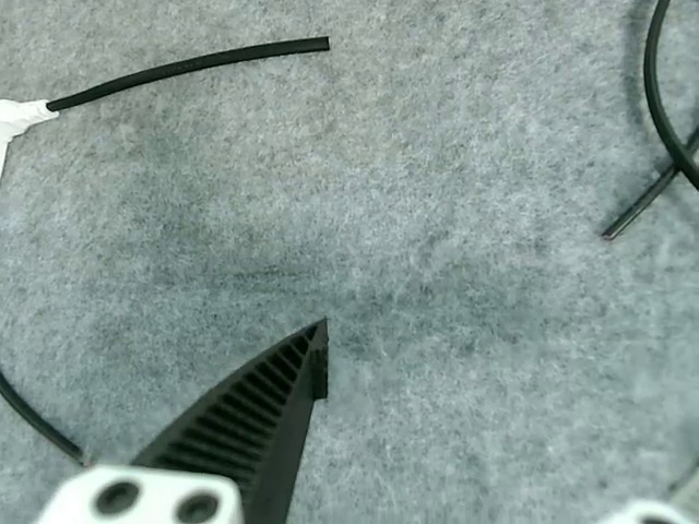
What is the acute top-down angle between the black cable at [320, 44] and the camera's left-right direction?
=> approximately 7°
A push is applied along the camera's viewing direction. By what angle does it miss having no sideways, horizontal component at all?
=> approximately 20°
